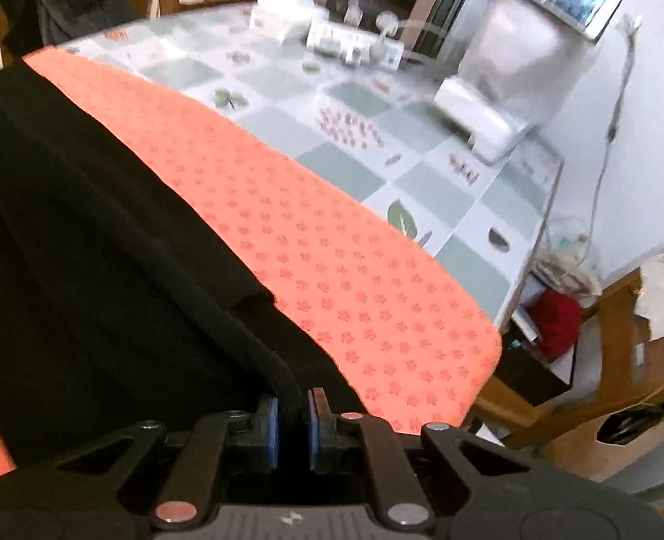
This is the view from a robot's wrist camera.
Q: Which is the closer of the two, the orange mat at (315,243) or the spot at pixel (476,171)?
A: Between the orange mat at (315,243) and the spot at pixel (476,171), the lens is nearest to the orange mat at (315,243).
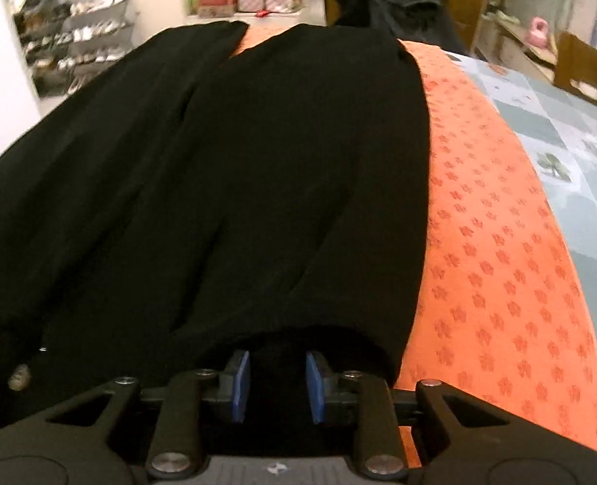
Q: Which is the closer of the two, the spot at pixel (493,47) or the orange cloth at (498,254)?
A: Between the spot at pixel (493,47) and the orange cloth at (498,254), the lens is nearest to the orange cloth at (498,254).
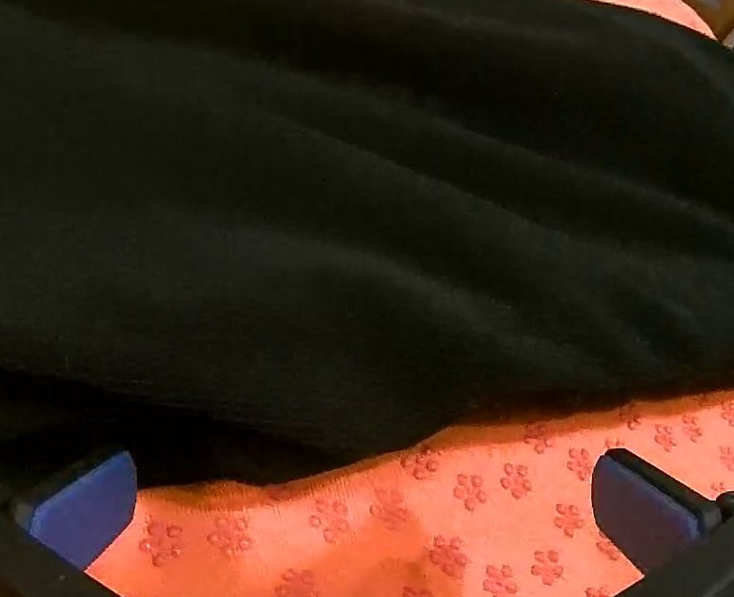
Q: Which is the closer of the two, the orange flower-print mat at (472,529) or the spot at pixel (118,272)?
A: Between the orange flower-print mat at (472,529) and the spot at pixel (118,272), the lens is nearest to the spot at pixel (118,272).
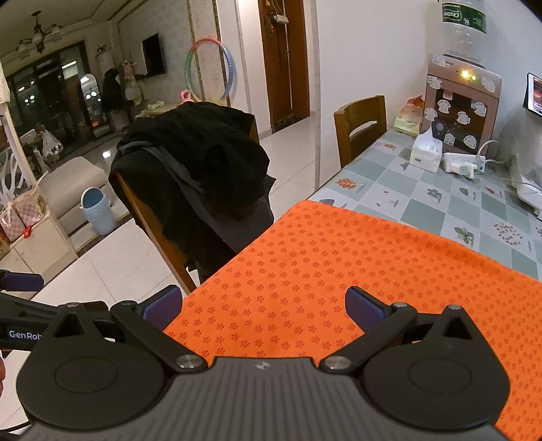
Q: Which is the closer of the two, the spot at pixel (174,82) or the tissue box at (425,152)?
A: Between the spot at pixel (174,82) and the tissue box at (425,152), the lens is nearest to the tissue box at (425,152).
